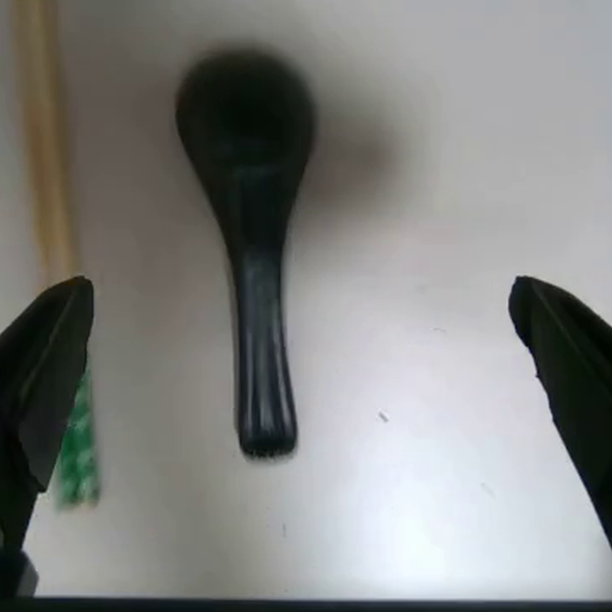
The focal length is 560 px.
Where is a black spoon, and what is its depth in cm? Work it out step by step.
Location: (245, 116)
Opposite edges: (245, 51), (245, 453)
Size in the image = 453 - 51 = 402 px
True size ~ 14.4 cm
Depth = focal length * true size / size in the image = 560 * 14.4 / 402 = 20.1 cm
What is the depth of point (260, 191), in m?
0.192
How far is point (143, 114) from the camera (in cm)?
20.0
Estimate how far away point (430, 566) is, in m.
0.223
